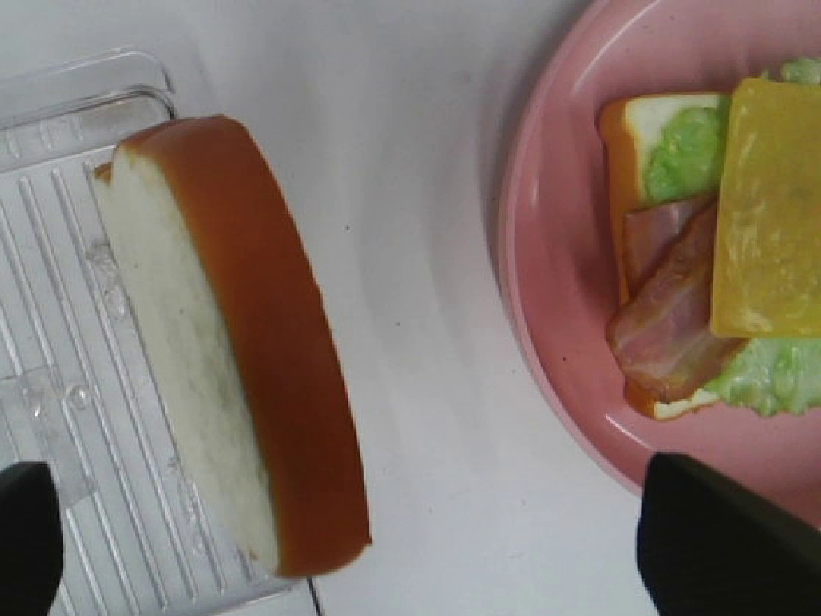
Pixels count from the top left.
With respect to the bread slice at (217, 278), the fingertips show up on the right side of the frame.
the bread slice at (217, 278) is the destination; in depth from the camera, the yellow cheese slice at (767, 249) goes closer
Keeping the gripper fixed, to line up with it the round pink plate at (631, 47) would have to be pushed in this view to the left.
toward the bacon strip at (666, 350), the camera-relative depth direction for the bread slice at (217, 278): farther
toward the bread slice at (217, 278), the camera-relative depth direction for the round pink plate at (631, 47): closer
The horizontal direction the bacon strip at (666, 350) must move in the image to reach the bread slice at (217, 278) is left.
